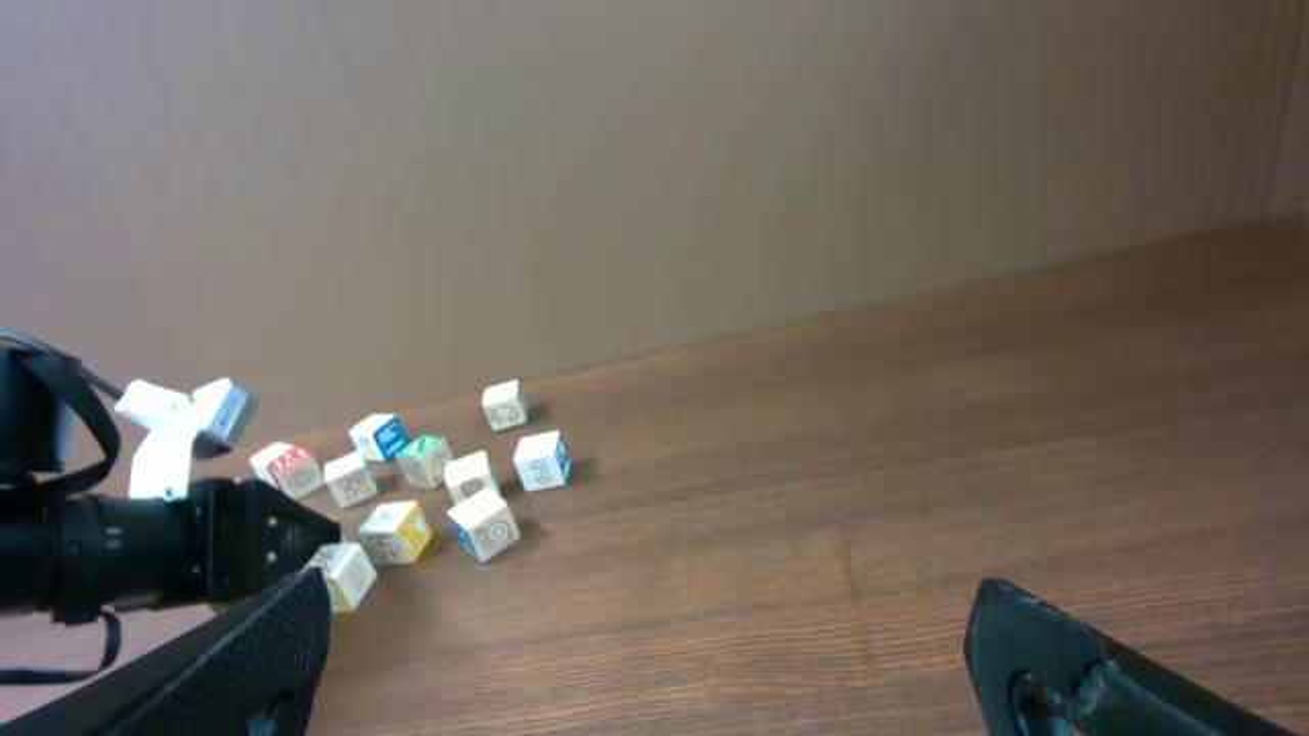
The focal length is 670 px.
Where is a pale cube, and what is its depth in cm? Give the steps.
Location: (342, 563)
Endpoints: (329, 545), (360, 602)
Size in the image = √((360 − 329)² + (602 − 545)²) = 65 px
Actual size ≈ 4.1 cm
Depth = focal length × actual size ÷ size in the image = 670 × 4.1 ÷ 65 = 42.3 cm
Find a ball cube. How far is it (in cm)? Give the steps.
Location: (543, 461)
Endpoints: (534, 436), (551, 487)
Size in the image = √((551 − 534)² + (487 − 436)²) = 54 px
Actual size ≈ 3.7 cm
Depth = focal length × actual size ÷ size in the image = 670 × 3.7 ÷ 54 = 45.9 cm
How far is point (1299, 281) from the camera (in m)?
0.467
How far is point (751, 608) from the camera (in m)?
0.326
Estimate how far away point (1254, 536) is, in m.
0.290
